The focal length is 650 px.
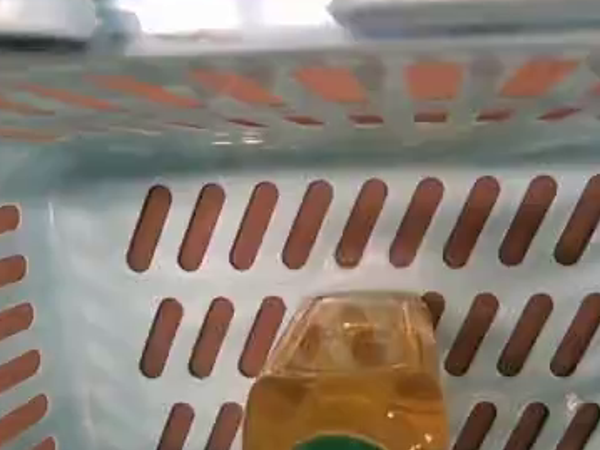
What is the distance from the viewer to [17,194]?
10.34 inches

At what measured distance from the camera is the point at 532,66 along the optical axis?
4.21 inches

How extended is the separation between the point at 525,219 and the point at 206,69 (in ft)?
0.578

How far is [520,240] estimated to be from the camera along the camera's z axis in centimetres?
24.9

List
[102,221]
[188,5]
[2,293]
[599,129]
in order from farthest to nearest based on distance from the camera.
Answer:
[102,221] > [2,293] > [599,129] > [188,5]

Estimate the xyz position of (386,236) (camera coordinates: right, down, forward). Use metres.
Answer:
(0.035, 0.005, 0.259)

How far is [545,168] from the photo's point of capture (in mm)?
243

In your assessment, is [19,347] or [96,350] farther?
[96,350]

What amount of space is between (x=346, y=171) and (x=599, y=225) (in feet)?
0.333

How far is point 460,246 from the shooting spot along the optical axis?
254 mm

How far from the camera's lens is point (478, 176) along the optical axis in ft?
0.815

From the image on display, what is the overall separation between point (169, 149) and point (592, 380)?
0.645 ft

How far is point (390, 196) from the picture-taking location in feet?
0.841

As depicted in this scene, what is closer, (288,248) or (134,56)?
(134,56)

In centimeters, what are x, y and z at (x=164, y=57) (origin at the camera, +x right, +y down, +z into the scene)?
(-1.9, -2.4, 9.8)

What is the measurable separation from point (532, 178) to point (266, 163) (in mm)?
105

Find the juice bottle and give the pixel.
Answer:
(343,409)

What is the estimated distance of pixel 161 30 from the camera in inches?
3.70
